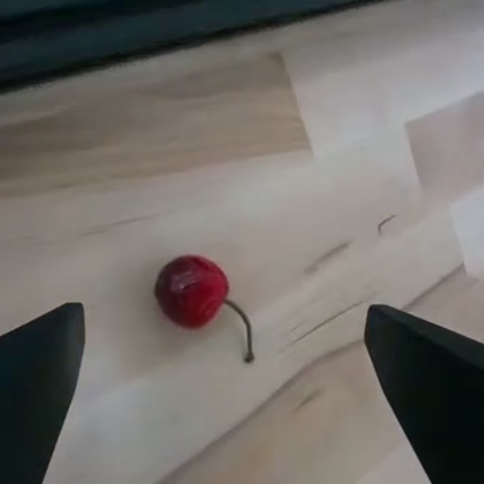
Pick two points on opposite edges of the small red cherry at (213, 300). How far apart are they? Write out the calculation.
Actual size ~ 1.8 cm
Endpoints: (200, 327), (226, 277)
Apparent size = sqrt((226 - 200)**2 + (327 - 277)**2) = 56 px
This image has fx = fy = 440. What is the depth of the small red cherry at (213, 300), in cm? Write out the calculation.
Distance = focal length * actual size / apparent size = 440 * 1.8 / 56 = 14.1 cm
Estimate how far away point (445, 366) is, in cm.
7.9
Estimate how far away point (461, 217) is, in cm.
21.2
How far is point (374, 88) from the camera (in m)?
0.189
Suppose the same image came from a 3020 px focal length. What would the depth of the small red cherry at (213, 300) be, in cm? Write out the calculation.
Distance = focal length * actual size / apparent size = 3020 * 1.8 / 56 = 97.1 cm
